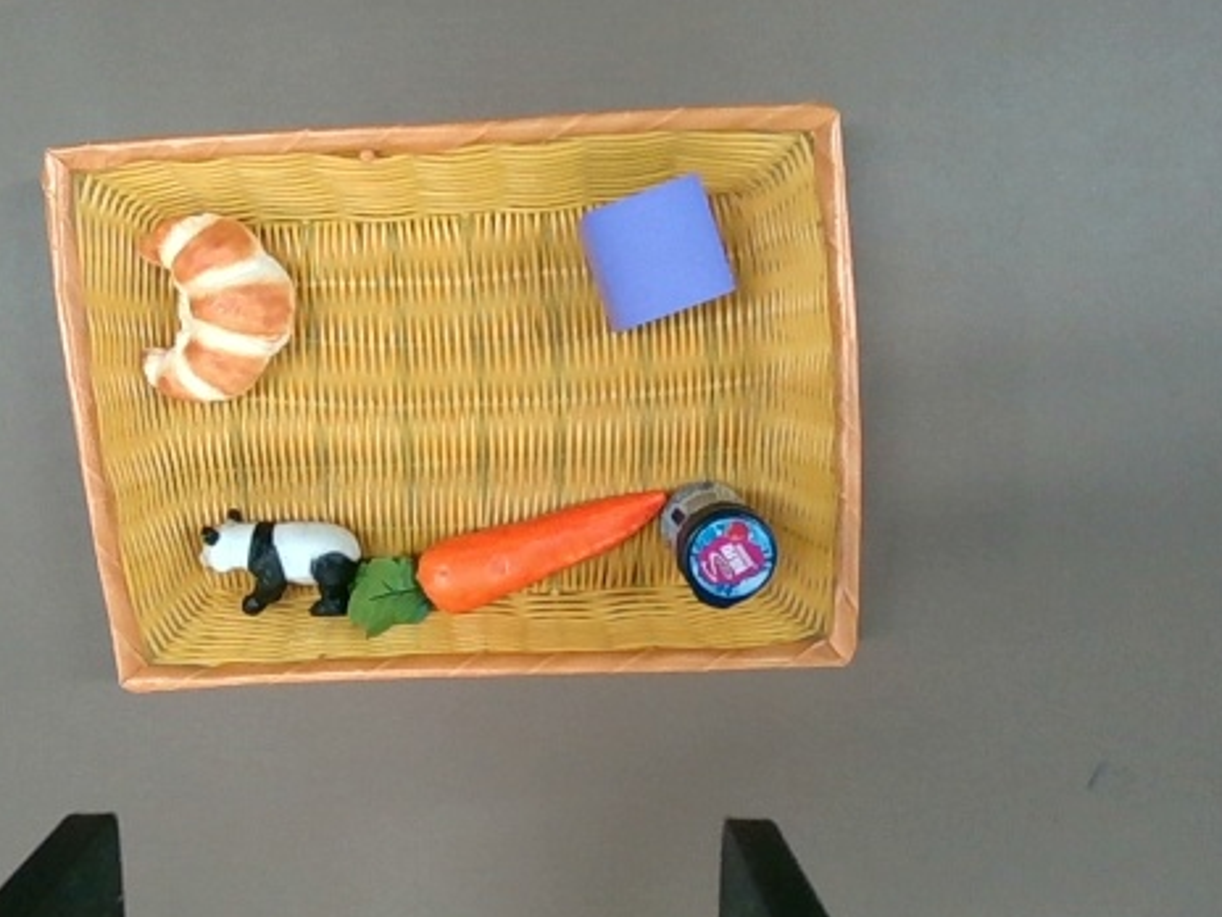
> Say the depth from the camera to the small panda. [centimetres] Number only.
56.5
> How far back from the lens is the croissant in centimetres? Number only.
52.3
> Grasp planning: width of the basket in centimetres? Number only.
27.7
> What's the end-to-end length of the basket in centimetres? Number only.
39.6
